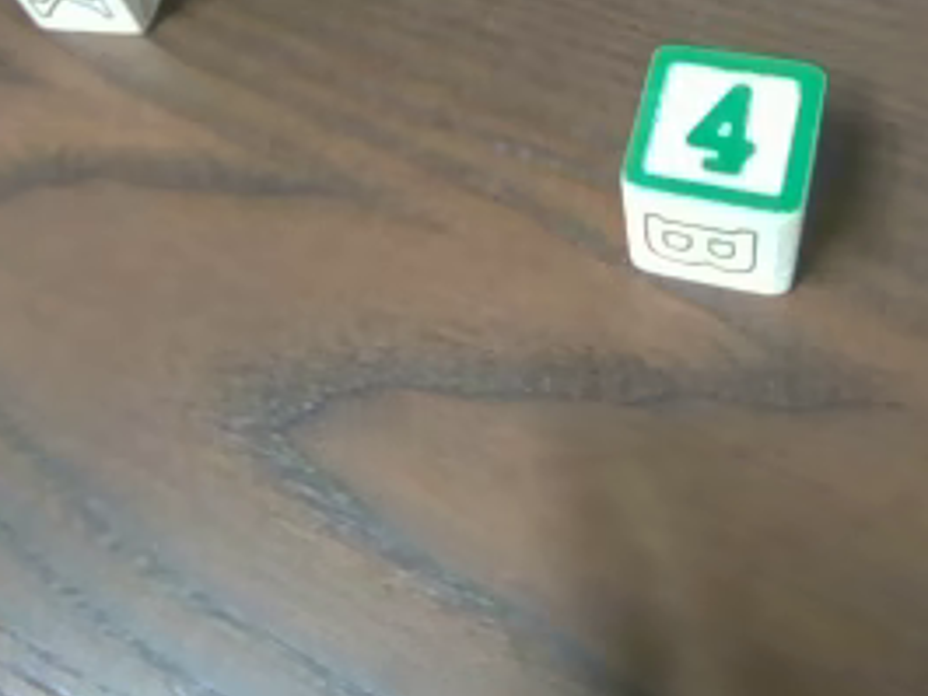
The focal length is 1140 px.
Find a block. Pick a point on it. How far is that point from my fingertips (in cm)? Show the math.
Where the fingertips would meet: at (480, 604), depth ≈ 9.5 cm
Block: at (723, 145), depth ≈ 18.7 cm
Ahead = object depth - fingertip depth = 18.7 - 9.5 = 9.2 cm
Right of the fingertips ≈ 4.0 cm
Down from the fingertips ≈ -4.2 cm
Straight-line distance = √(ahead² + right² + down²) = √(9.2² + 4.0² + (-4.2)²) = 10.9 cm
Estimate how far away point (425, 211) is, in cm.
22.5
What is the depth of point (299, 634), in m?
0.19
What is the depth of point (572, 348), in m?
0.20
